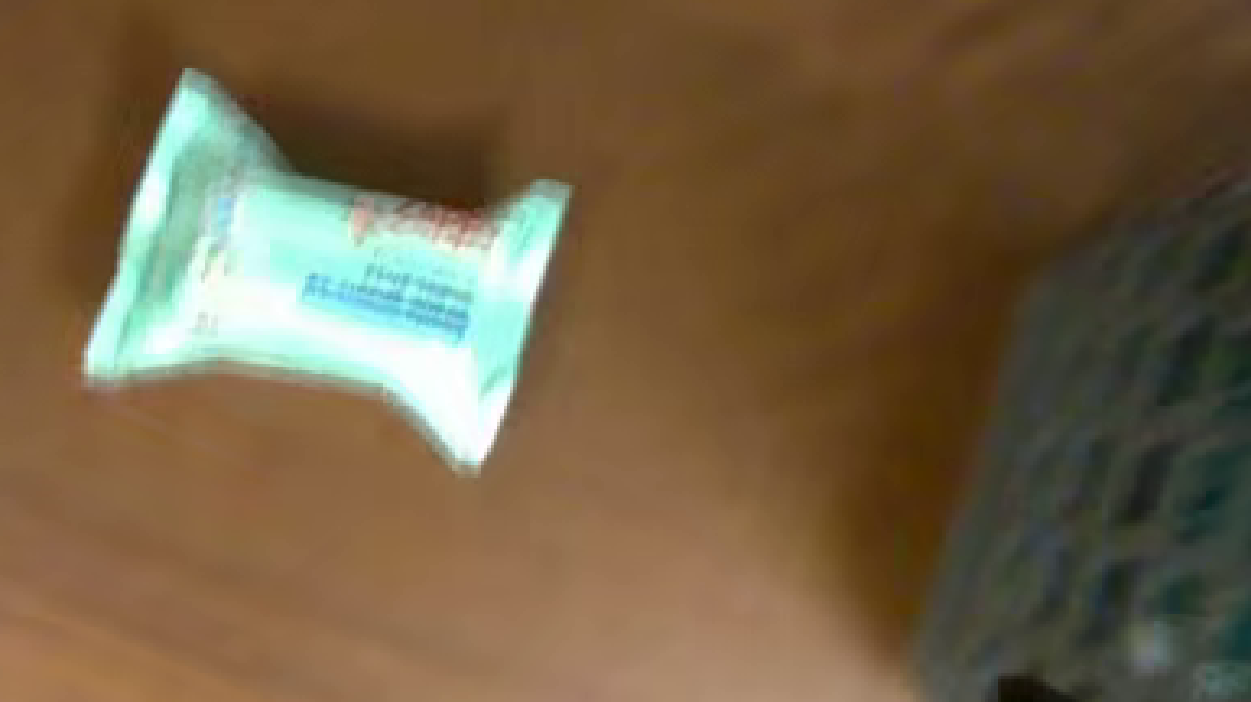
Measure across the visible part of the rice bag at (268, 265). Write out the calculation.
True span ≈ 12.3 cm
Opposite edges: (129, 222), (520, 343)
Span in pixels = √((520 - 129)² + (343 - 222)²) = 409 px
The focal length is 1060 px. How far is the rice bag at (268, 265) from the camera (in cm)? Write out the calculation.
Depth = focal length · true span / span in pixels = 1060 · 12.3 / 409 = 31.9 cm
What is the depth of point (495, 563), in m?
0.355
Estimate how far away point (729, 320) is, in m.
0.369
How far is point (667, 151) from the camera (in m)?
0.362
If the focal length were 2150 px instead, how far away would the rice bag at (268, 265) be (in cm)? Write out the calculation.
Depth = focal length · true span / span in pixels = 2150 · 12.3 / 409 = 64.7 cm
